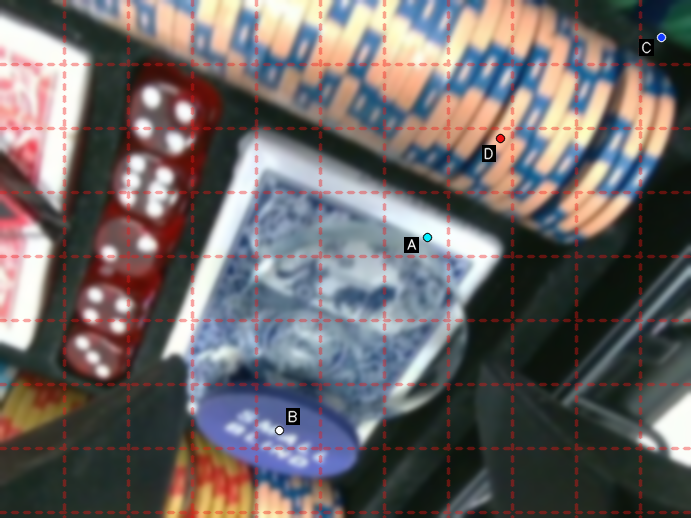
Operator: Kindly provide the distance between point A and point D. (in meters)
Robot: 0.04 m
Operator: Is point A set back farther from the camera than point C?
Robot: Yes
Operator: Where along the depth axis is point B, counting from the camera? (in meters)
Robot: 0.17 m
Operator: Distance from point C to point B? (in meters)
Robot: 0.13 m
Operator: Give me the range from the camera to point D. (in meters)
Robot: 0.11 m
